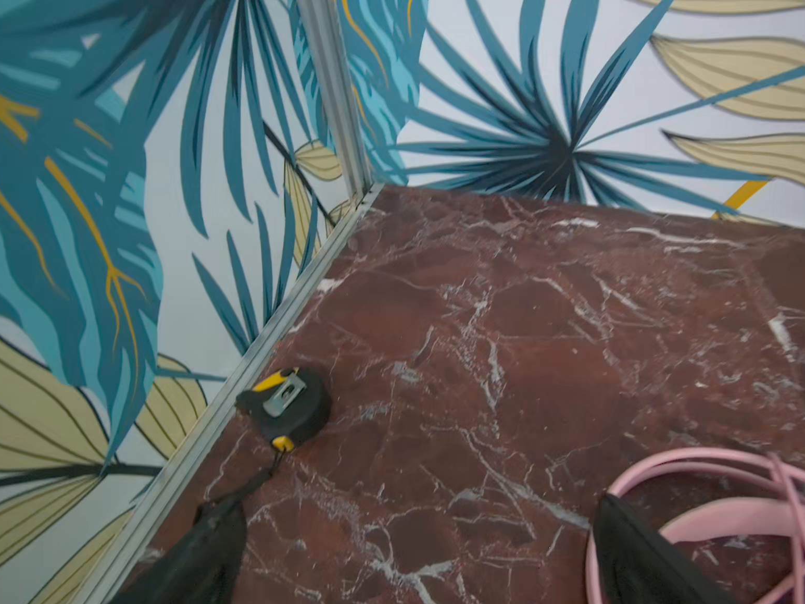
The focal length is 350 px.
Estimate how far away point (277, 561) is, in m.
0.25
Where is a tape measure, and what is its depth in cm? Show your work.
Pixel: (289, 402)
Edge pixels: (268, 376), (307, 439)
Apparent size = √((307 − 268)² + (439 − 376)²) = 74 px
Real size ≈ 6.2 cm
Distance = focal length × real size ÷ apparent size = 350 × 6.2 ÷ 74 = 29.3 cm
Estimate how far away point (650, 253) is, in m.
0.40
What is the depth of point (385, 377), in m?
0.34
